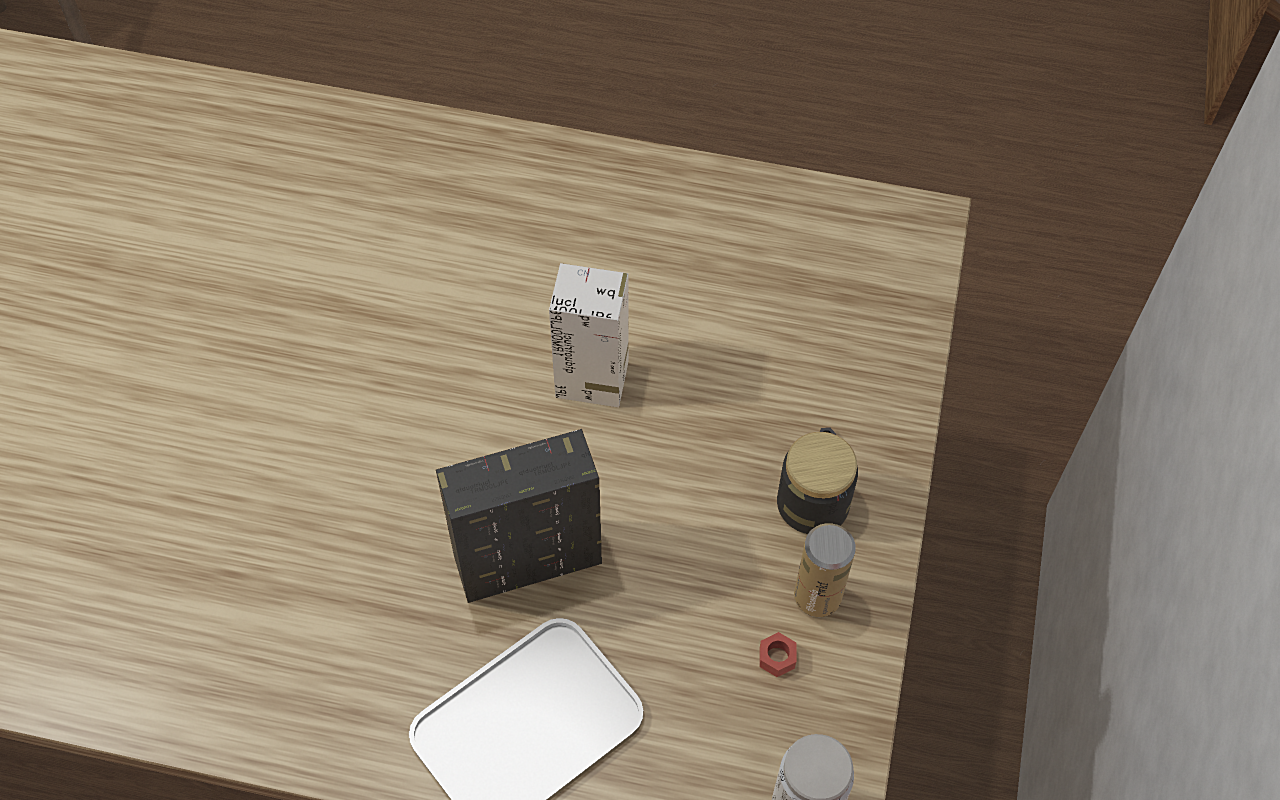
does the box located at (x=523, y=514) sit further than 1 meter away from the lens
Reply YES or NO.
YES

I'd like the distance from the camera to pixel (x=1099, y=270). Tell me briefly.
Approximately 3.00 meters.

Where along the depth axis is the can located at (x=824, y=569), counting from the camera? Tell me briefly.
1.70 meters or so.

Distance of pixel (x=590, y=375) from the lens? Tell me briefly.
Roughly 1.89 meters from the viewpoint.

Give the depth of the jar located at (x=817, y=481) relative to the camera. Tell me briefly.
1.78 meters, roughly.

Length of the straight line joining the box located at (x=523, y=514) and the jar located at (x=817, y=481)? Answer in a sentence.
That's roughly 0.33 meters.

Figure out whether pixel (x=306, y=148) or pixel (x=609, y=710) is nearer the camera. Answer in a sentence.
It's pixel (x=609, y=710).

